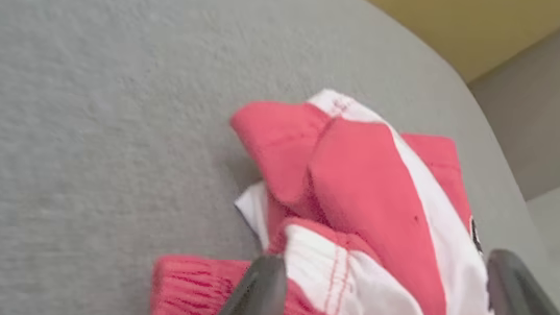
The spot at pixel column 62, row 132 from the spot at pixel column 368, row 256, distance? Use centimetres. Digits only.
9.9
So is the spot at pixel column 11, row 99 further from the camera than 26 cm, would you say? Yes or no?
No.
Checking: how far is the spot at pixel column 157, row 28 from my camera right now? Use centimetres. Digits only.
22.3
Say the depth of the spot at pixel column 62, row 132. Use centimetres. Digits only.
16.7
